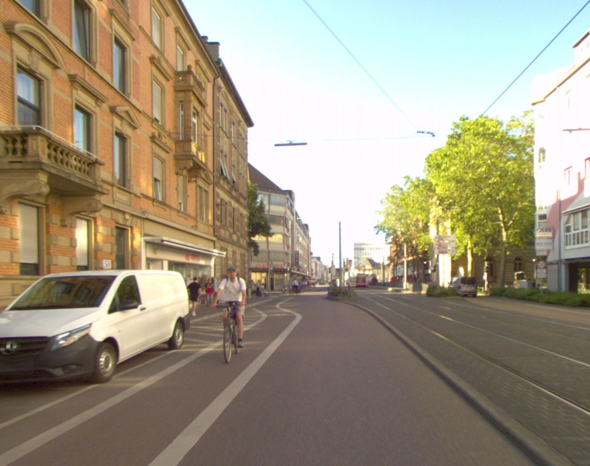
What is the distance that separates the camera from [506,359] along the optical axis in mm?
7766

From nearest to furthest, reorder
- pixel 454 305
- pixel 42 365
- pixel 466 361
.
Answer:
pixel 42 365 < pixel 466 361 < pixel 454 305

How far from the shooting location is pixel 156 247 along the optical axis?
20.0m

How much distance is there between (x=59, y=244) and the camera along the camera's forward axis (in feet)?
43.9

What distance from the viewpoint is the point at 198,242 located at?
84.7 ft

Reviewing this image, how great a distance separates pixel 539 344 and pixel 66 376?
9.81 m

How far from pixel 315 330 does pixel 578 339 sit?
759cm

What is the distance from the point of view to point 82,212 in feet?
46.9

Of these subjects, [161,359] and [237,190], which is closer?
[161,359]

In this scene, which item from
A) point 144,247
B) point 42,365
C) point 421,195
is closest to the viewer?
point 42,365

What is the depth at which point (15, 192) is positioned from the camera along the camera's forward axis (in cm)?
1096

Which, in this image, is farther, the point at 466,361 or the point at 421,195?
the point at 421,195

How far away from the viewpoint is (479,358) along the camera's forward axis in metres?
8.00

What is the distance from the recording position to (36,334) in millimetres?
6266

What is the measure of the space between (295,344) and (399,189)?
232ft

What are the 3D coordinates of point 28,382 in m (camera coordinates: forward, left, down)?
(5.92, 3.66, 2.09)

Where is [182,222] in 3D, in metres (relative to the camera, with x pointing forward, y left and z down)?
(23.53, 5.98, -0.47)

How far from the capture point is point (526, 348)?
8.95m

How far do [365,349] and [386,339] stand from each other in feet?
5.89

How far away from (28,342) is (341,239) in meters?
30.6

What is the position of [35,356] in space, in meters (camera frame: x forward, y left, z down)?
(6.07, 3.63, 1.77)

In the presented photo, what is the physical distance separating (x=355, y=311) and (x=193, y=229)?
35.1 feet

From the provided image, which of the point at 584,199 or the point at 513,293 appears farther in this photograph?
the point at 513,293
